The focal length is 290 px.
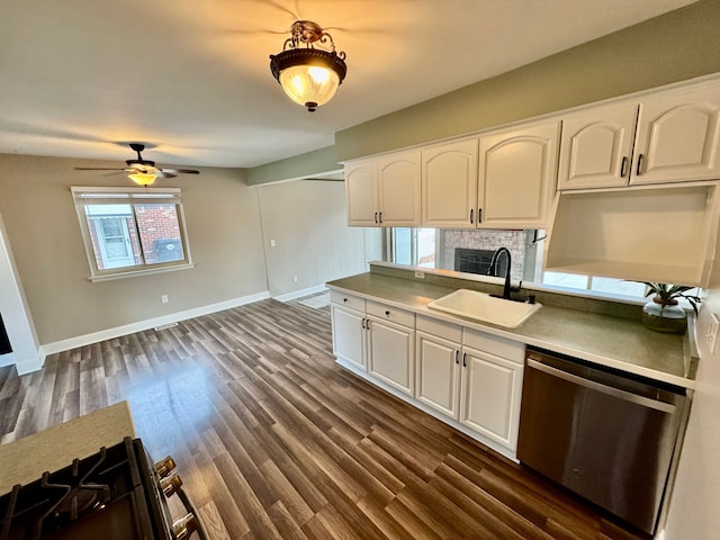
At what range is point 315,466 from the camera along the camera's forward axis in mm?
2014

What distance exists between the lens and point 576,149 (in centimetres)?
169

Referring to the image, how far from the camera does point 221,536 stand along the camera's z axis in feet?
5.27

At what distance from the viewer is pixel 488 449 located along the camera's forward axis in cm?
208

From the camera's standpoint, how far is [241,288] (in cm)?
549

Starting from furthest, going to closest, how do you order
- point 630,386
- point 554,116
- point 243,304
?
1. point 243,304
2. point 554,116
3. point 630,386

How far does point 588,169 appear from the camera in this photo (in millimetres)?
1658

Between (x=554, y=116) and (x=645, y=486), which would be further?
(x=554, y=116)

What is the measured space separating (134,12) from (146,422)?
9.26 ft

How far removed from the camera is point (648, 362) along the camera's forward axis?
136 cm

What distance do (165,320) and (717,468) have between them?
5640 millimetres

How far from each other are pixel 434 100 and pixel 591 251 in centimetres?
156

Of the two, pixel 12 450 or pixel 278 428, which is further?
pixel 278 428

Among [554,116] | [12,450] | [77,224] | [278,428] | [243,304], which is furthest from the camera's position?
[243,304]

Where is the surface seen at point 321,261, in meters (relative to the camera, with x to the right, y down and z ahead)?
(-0.82, -0.18, 6.18)

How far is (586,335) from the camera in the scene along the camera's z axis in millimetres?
1653

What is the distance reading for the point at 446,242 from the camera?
5531 mm

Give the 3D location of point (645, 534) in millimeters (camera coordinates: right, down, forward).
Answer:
(1488, 1383, 1532)

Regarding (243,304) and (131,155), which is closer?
(131,155)

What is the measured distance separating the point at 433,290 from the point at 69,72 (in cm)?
284

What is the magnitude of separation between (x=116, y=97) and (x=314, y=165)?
7.22ft

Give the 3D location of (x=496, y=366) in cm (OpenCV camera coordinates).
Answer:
(88, 62, 189)

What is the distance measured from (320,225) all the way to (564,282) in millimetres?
4364
